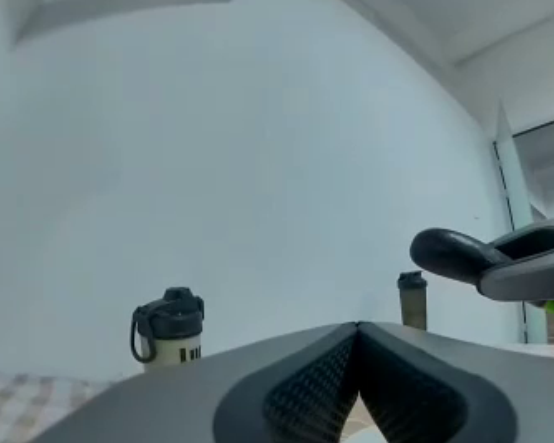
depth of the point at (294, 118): 80.8 centimetres
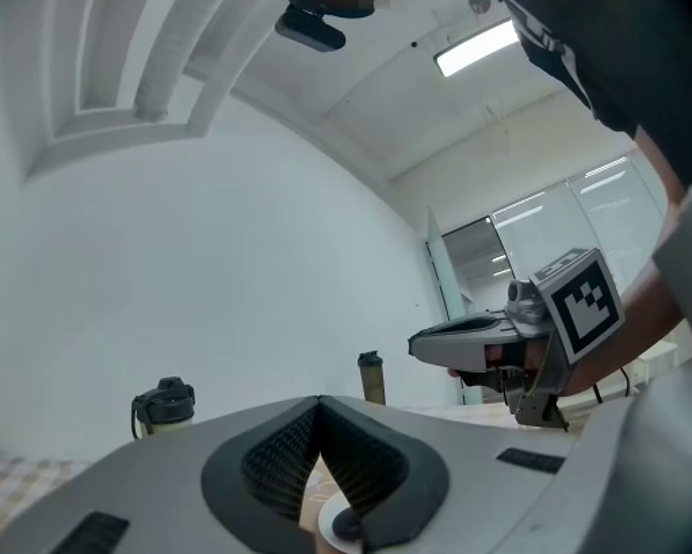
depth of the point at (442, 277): 253.2 centimetres
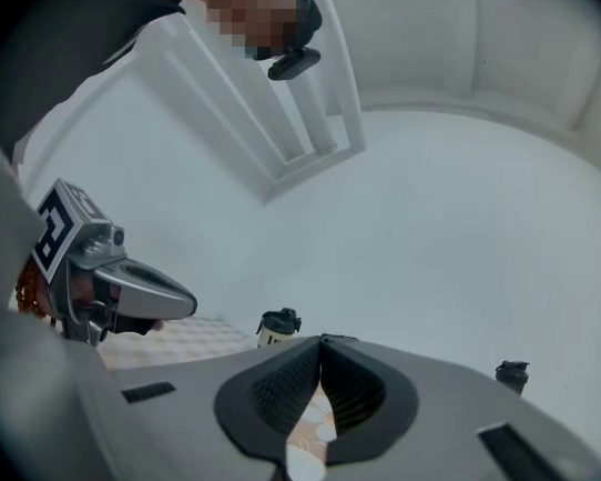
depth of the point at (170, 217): 61.1 centimetres
